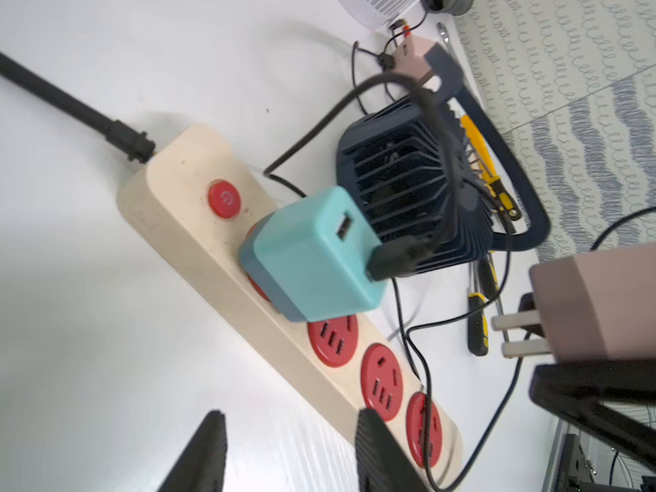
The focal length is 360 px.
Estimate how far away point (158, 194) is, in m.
0.134
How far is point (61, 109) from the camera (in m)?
0.142
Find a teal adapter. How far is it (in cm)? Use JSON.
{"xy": [307, 250], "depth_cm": 12.4}
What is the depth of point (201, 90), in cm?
19.9
